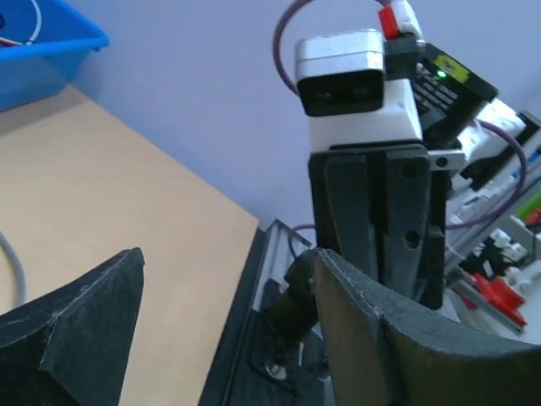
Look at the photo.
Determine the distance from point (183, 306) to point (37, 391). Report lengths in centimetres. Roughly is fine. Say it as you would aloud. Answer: Forty-seven centimetres
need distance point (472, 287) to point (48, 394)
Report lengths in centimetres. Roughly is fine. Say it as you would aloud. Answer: One hundred forty-two centimetres
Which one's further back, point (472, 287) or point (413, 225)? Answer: Point (472, 287)
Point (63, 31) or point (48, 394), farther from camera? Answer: Point (63, 31)
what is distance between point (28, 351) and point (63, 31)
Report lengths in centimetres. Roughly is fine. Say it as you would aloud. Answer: Seventy-eight centimetres
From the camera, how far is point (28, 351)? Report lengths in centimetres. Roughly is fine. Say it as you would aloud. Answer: Seven centimetres
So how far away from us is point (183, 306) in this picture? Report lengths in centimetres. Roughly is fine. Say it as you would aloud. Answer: Fifty-two centimetres
